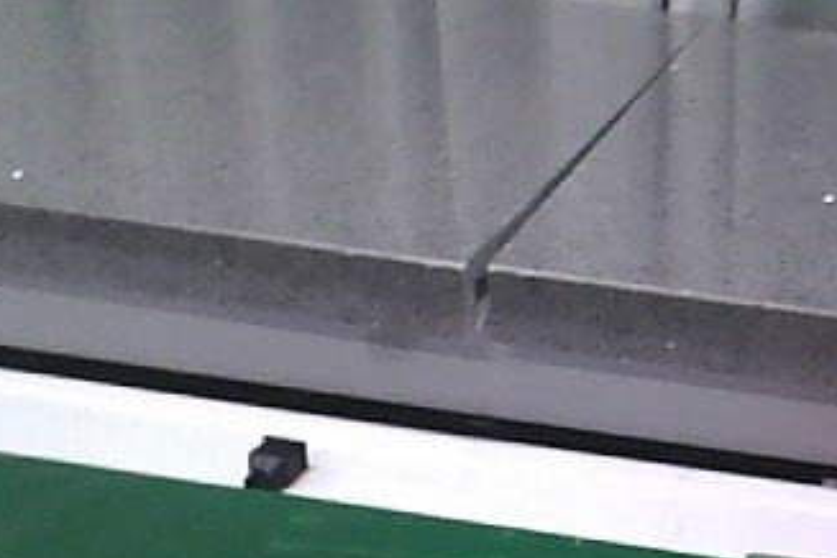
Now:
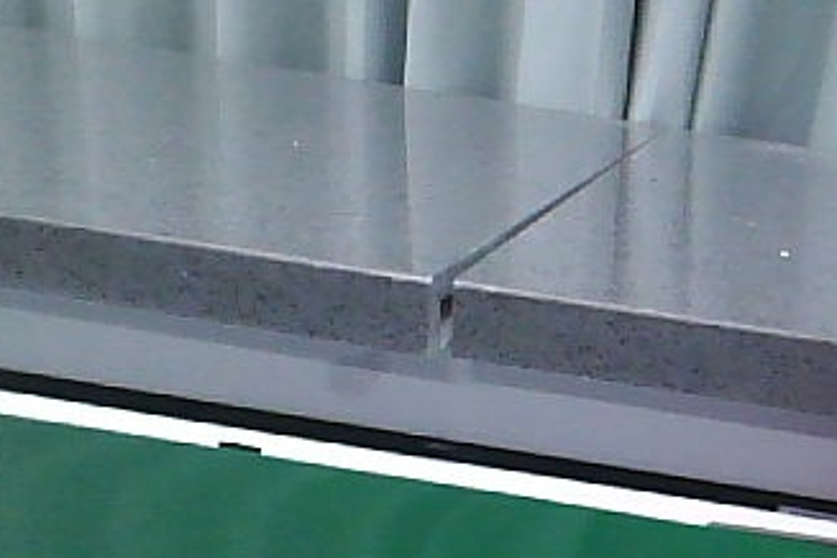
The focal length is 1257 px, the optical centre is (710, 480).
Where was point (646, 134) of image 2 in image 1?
[687, 31]
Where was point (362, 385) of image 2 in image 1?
[402, 364]
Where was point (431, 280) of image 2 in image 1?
[464, 265]
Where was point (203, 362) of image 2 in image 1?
[244, 343]
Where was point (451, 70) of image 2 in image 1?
out of view
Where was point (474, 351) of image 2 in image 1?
[512, 335]
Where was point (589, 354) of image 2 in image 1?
[628, 335]
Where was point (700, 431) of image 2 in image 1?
[742, 406]
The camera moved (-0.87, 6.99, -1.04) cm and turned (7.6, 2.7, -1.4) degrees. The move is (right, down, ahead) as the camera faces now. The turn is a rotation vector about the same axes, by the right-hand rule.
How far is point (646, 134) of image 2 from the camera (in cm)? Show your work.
Same point in image 1: (687, 31)
Lens distortion: small
Without the rotation = (687, 31) rotated by (-7.6, -2.7, 1.4) degrees = (638, 210)
Shift in y = 210 - 134 = 76 px
Pixels from centre = 210 - 480 = -270 px
Depth = (focal length · move down - pixels from centre · move ahead) / shift = (1257 · 6.99 - (-270) · (-1.04)) / 76 = (8786.43 - 280.8) / 76 = 8505.63 / 76 = 111.9 cm
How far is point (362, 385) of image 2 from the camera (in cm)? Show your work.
Same point in image 1: (402, 364)
Lens distortion: small
Without the rotation = (402, 364) rotated by (-7.6, -2.7, 1.4) degrees = (341, 522)
Shift in y = 522 - 385 = 137 px
Pixels from centre = 522 - 480 = 42 px
Depth = (focal length · move down - pixels from centre · move ahead) / shift = (1257 · 6.99 - 42 · (-1.04)) / 137 = (8786.43 - (-43.68)) / 137 = 8830.11 / 137 = 64.5 cm
